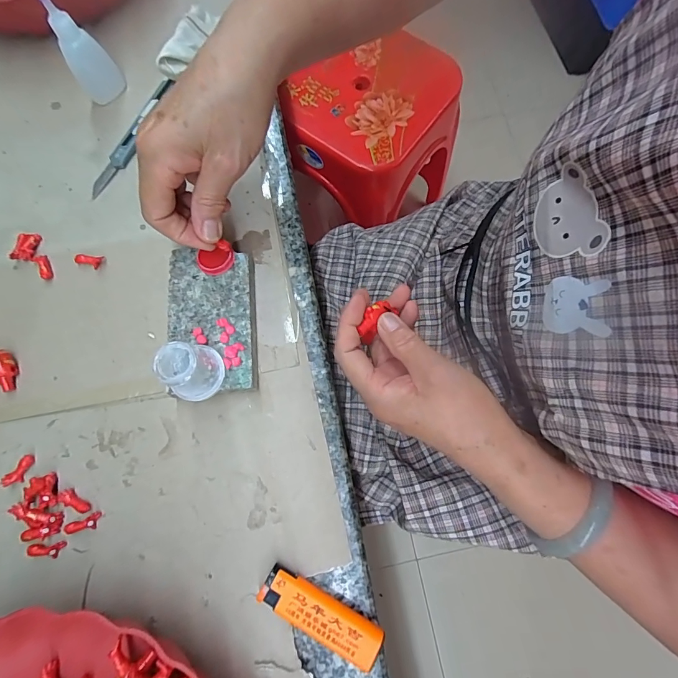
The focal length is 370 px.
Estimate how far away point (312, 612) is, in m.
0.23
